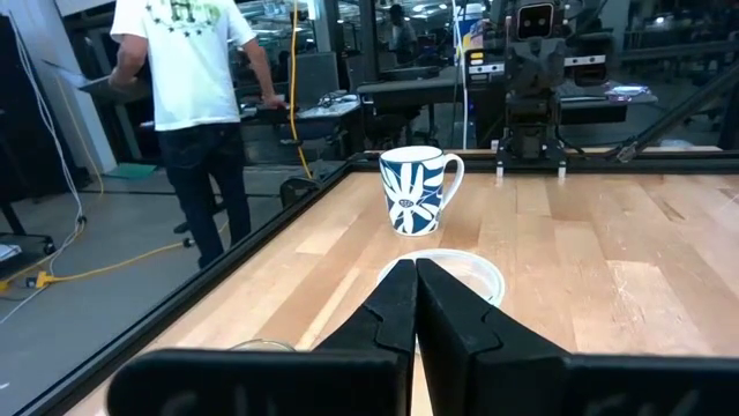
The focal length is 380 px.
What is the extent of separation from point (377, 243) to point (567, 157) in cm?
43.1

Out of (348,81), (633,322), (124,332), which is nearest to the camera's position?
(633,322)

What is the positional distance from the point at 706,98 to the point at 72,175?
5.342 meters

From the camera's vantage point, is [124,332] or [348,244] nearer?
[124,332]

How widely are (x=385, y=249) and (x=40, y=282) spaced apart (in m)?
2.967

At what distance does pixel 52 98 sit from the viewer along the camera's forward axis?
3917 millimetres

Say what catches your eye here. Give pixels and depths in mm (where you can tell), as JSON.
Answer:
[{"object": "wider whitish cup", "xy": [463, 269]}, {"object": "blue-and-white patterned mug", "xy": [412, 190], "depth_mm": 469}]

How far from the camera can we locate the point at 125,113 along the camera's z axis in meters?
4.679

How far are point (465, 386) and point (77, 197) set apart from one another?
5.235 metres

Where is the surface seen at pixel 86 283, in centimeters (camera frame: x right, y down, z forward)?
(-183.5, 45.2, 236.6)

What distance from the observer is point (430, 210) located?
48.9 cm

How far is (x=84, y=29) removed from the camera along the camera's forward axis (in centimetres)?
371.7

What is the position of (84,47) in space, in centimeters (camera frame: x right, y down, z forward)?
(-293.8, -168.6, 376.9)

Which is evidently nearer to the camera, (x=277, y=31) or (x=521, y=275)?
(x=521, y=275)

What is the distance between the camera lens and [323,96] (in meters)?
2.618

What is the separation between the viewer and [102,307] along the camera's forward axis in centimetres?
208.6

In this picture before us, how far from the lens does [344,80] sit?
8.877 feet

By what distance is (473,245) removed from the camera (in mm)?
470
